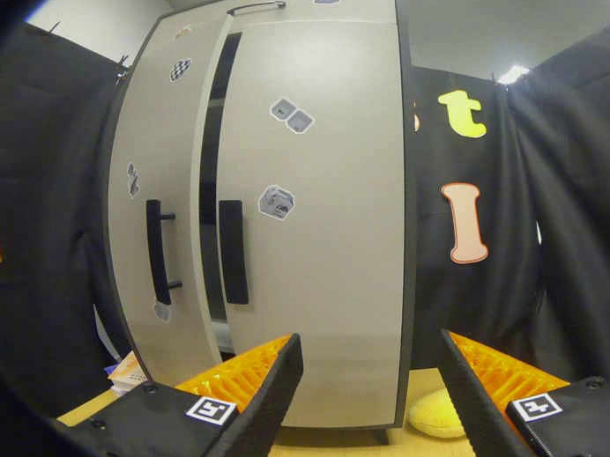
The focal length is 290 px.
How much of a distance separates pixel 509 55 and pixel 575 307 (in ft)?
4.947

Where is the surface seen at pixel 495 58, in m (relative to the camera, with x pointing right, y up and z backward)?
(0.984, 1.087, -1.011)

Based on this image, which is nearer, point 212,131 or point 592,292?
point 212,131

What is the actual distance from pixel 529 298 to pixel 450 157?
2.296 ft

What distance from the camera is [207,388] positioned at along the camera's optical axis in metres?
0.093

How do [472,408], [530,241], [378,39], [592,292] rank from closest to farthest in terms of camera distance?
[472,408], [378,39], [592,292], [530,241]

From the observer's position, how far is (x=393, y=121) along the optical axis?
13.17 inches

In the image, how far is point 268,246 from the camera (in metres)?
0.351

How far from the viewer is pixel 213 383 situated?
0.318 ft

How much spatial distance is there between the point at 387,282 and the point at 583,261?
2.530 feet

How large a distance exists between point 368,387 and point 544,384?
0.370 meters

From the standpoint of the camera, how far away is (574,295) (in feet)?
1.873

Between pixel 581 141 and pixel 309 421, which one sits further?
pixel 581 141

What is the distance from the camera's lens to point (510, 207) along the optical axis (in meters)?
0.862

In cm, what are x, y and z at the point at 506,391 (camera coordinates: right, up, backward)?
(6.9, -7.1, -6.7)

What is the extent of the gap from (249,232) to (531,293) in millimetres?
1045

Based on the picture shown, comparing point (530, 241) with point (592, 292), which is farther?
point (530, 241)

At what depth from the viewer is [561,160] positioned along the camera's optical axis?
646 mm

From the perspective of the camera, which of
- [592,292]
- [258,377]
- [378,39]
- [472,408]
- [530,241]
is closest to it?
[472,408]

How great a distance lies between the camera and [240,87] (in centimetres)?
33.7

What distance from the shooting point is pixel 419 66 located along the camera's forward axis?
1.057 meters

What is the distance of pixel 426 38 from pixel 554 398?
1677 millimetres

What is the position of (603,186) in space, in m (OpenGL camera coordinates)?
(0.860, 0.138, -0.464)
